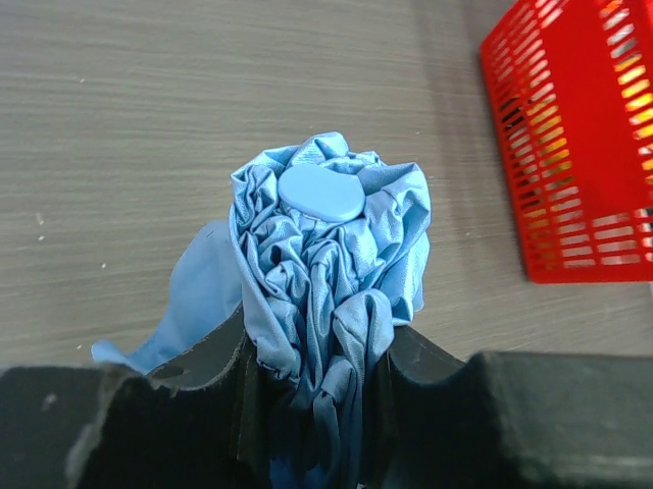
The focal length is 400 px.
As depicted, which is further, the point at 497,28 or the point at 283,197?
the point at 497,28

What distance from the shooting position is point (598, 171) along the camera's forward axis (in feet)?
1.459

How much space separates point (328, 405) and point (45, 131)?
1.336 feet

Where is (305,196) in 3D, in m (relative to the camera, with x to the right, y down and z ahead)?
(-0.006, -0.013, 0.104)

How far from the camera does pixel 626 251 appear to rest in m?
0.421

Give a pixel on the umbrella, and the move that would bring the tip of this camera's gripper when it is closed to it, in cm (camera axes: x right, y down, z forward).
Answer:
(327, 256), offset (0.3, -1.6, -5.3)

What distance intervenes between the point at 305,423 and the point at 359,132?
0.452 metres

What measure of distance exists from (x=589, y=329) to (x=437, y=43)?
1.583 ft

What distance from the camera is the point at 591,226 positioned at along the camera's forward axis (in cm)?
45.7

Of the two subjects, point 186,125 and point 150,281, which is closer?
point 150,281

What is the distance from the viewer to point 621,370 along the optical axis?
0.034m

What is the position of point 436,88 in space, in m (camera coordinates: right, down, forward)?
(0.156, -0.228, 0.572)

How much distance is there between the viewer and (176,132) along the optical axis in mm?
414

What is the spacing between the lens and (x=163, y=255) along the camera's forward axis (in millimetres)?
384

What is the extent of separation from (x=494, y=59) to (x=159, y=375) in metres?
0.655

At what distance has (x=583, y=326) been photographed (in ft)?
1.919

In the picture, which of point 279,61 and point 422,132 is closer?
point 279,61

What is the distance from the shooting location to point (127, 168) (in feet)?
1.271
